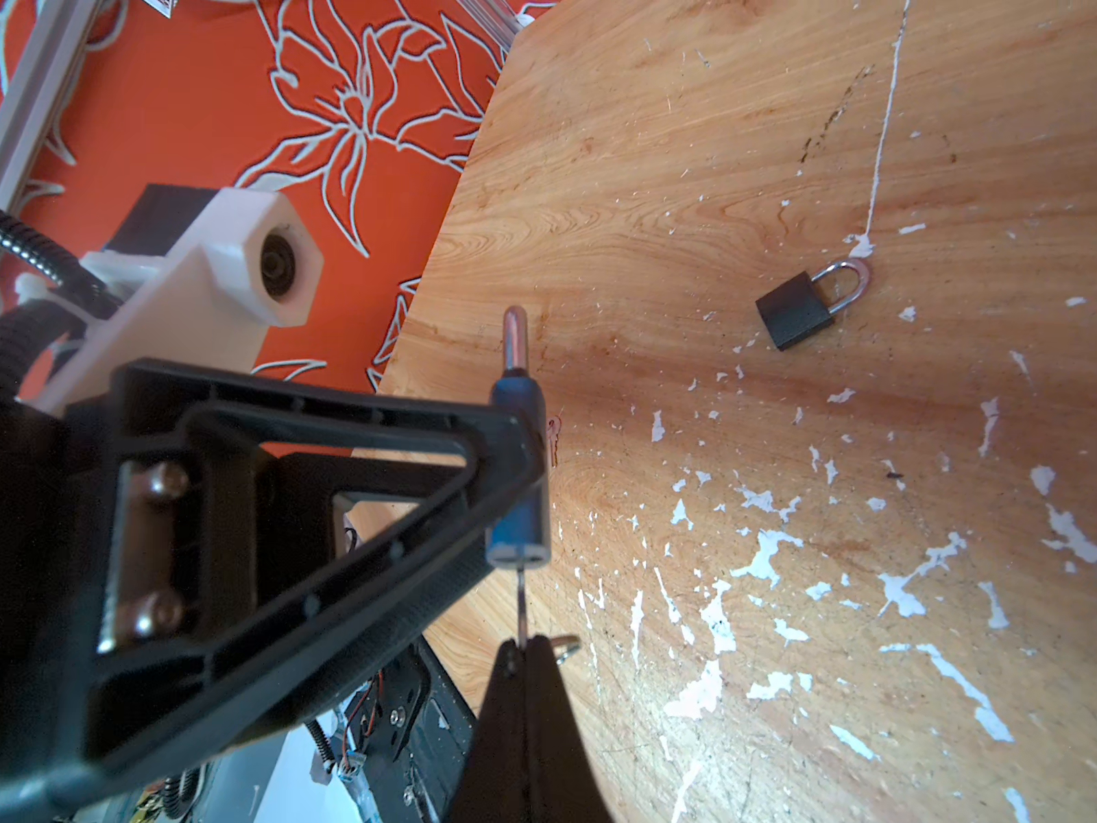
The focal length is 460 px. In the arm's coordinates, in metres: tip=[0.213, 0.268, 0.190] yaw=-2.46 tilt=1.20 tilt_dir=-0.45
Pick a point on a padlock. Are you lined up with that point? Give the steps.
Padlock: pixel (794, 313)
Where the gripper would land if it went straight down: (521, 661)
Gap right in the image ≈ 0.039 m
Gap up in the image ≈ 0.155 m
Image right, in the arm's axes = (cos(yaw), sin(yaw)) = (cos(-2.46), sin(-2.46)) = (-0.777, -0.630)
Image up, in the arm's axes = (-sin(yaw), cos(yaw)) = (0.630, -0.777)
Move = gap right × image right + gap up × image up = 0.039 × (-0.777, -0.630) + 0.155 × (0.630, -0.777) = (0.067, -0.145) m
Goal = tip + move = (0.213, 0.268) + (0.067, -0.145) = (0.280, 0.123) m
Length of the move = √(0.067² + (-0.145)²) = 0.160 m
Lined up (within 0.02 m)? 0.160 ≥ 0.02, so no
